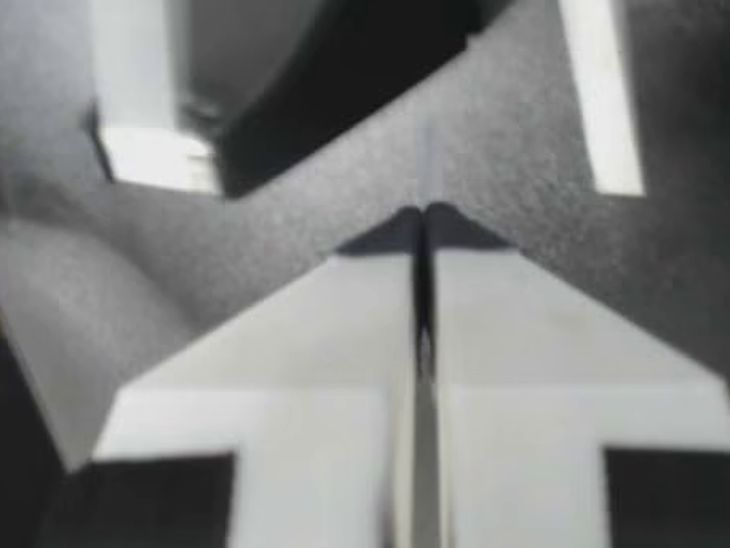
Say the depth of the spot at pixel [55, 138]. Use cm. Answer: 31.9 centimetres.
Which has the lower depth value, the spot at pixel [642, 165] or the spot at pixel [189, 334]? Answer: the spot at pixel [642, 165]
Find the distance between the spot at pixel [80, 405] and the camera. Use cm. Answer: The depth is 40.5 centimetres.
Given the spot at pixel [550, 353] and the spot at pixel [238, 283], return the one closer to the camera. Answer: The nearer one is the spot at pixel [550, 353].
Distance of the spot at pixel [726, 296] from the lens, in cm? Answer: Around 16.3 centimetres.
